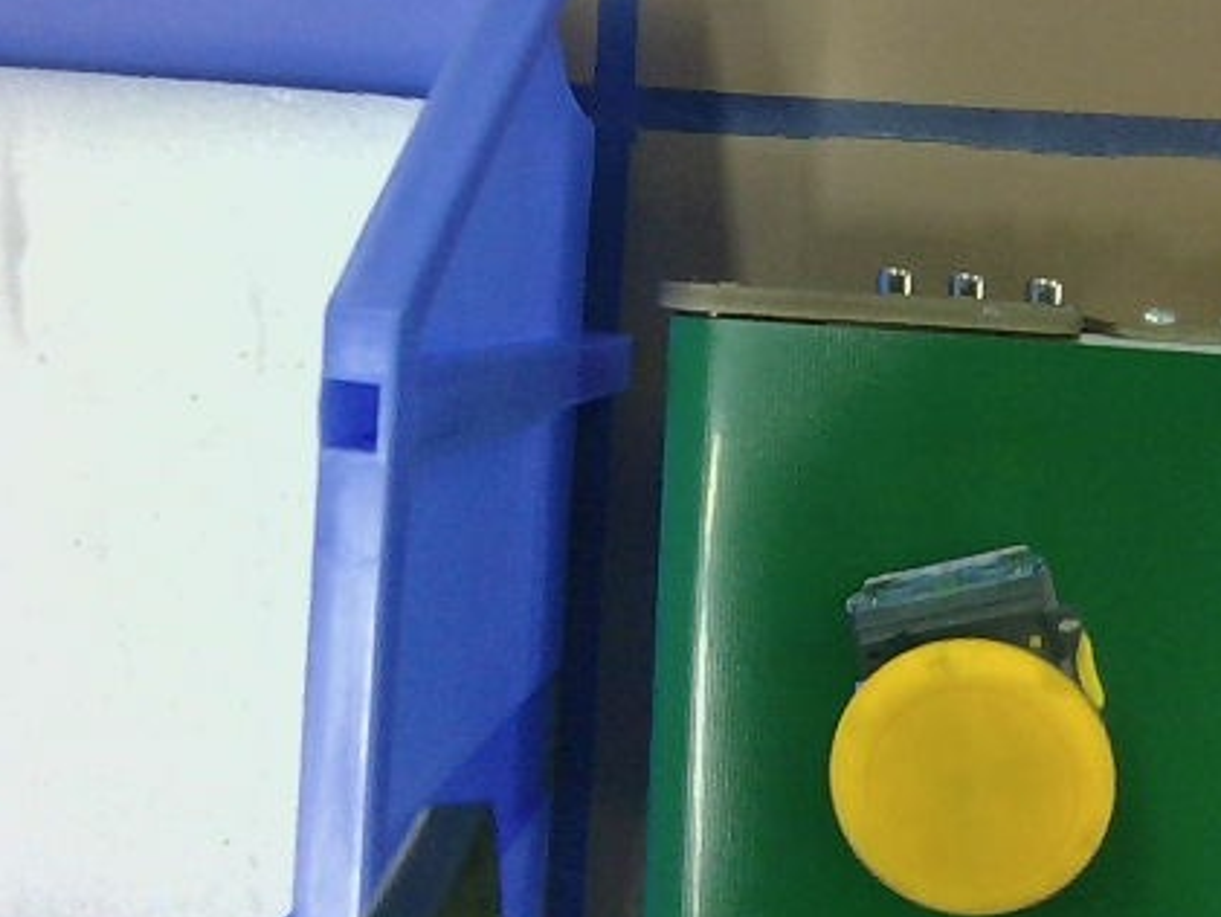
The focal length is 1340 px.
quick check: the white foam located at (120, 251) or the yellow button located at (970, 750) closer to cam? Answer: The yellow button.
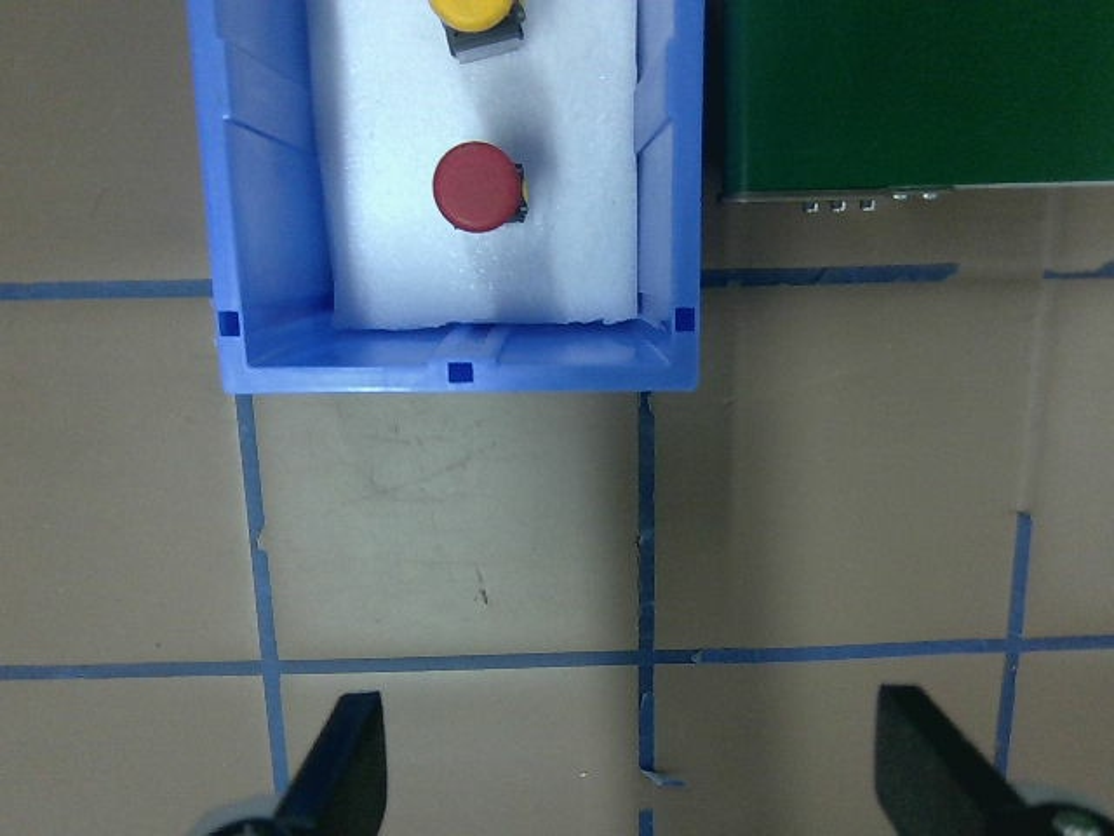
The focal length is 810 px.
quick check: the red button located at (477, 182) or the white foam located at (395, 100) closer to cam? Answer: The red button.
